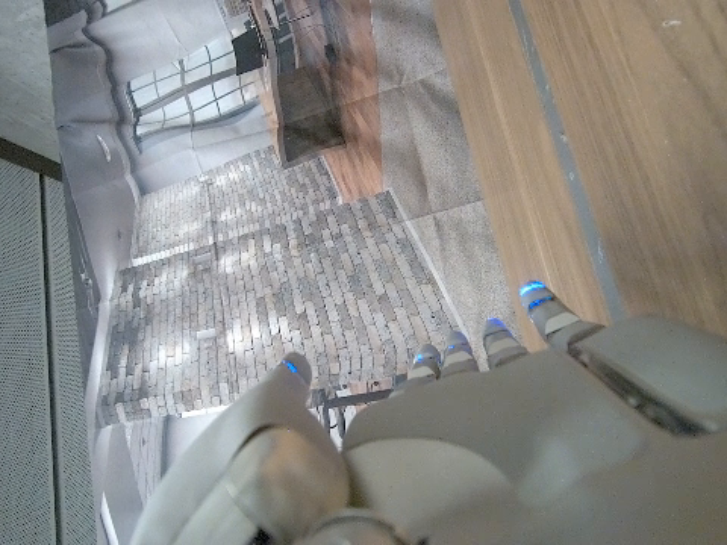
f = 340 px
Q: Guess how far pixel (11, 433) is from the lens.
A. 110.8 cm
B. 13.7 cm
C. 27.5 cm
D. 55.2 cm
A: A
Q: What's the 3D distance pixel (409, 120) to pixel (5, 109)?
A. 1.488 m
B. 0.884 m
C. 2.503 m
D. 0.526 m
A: A
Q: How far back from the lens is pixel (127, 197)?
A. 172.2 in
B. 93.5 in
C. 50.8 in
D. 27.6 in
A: D
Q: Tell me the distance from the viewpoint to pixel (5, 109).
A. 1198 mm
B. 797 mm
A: A
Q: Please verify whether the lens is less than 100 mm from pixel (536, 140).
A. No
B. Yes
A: A
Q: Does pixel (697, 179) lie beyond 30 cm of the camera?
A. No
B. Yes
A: A
